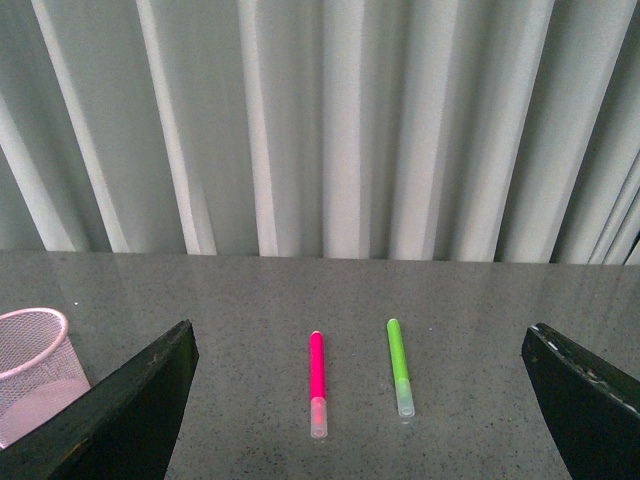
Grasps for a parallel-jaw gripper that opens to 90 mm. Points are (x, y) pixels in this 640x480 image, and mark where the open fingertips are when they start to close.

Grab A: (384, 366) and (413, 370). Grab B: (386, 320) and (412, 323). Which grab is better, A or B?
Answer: A

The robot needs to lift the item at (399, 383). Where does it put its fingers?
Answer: [[381, 365], [414, 365]]

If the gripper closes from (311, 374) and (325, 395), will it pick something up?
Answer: No

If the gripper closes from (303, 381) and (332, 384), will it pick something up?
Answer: Yes

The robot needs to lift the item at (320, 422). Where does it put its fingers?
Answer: [[301, 380], [334, 380]]

